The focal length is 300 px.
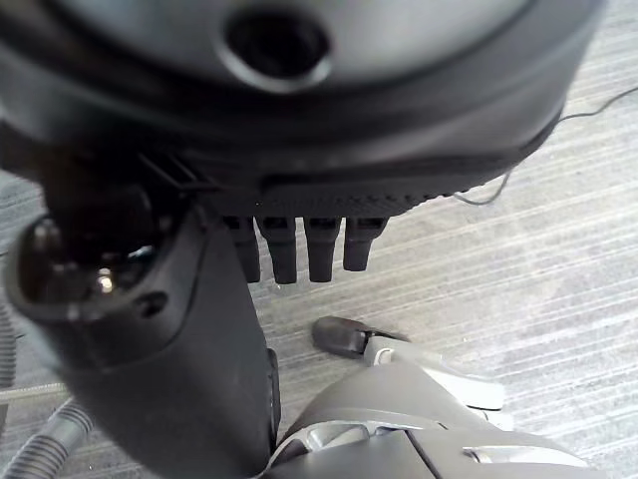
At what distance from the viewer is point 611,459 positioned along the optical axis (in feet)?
1.558

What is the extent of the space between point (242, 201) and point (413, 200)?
0.044 m

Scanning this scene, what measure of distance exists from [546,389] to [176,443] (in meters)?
0.630

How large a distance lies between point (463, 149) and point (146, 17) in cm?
6.0

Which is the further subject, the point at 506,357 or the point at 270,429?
the point at 506,357

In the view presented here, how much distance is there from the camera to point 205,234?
6.5cm

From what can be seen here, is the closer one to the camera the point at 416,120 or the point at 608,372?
the point at 416,120

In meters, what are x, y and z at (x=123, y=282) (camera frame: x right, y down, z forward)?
(-0.033, 0.006, 0.051)

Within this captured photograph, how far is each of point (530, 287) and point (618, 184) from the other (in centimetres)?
24.0

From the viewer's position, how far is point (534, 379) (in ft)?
1.652

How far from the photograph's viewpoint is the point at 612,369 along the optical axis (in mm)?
492

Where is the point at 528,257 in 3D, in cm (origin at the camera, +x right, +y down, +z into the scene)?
(36.9, 1.4, 52.5)

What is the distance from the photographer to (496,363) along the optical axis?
0.512m

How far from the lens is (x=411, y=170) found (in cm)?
6.5

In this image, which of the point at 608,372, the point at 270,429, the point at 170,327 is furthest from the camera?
the point at 608,372

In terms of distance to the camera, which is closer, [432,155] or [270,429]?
[432,155]

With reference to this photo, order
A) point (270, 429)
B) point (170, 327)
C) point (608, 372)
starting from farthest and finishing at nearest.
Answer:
point (608, 372), point (270, 429), point (170, 327)

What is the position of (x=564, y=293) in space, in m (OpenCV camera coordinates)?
(0.423, 0.075, 0.513)

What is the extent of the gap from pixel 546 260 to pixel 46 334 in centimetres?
64.8

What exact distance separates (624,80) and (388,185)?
0.765m

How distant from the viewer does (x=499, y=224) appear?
53.5cm

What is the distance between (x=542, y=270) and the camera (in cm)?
52.0

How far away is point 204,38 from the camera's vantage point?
44mm
